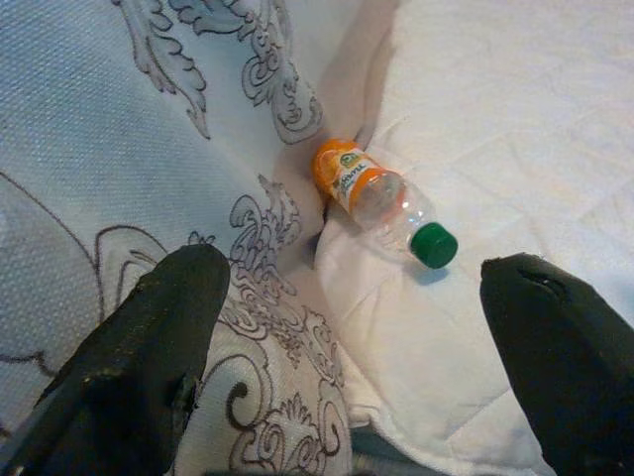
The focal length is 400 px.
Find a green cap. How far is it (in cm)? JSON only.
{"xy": [433, 245], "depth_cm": 28.6}
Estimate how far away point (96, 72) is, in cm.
14.9
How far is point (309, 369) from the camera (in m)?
0.219
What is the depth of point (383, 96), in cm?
50.6
